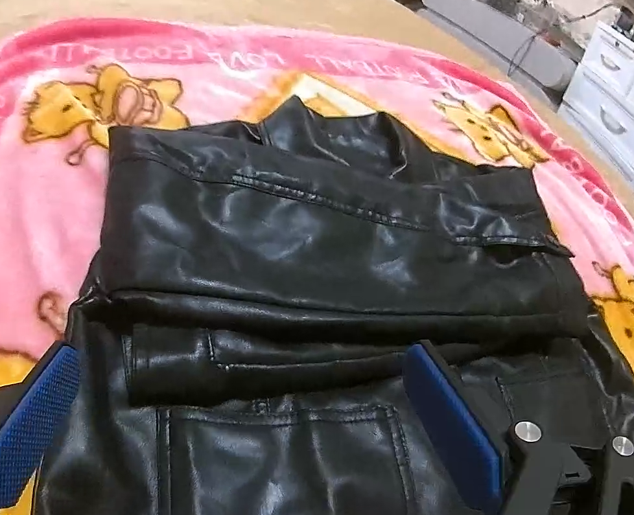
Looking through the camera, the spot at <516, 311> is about 0.28 m away.
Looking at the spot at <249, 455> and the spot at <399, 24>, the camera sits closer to the spot at <249, 455>.
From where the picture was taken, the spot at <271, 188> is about 0.29 m away.
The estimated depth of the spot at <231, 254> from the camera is 0.24 m.
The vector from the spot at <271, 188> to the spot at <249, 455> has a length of 0.19 m.
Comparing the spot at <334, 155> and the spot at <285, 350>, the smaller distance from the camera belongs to the spot at <285, 350>.
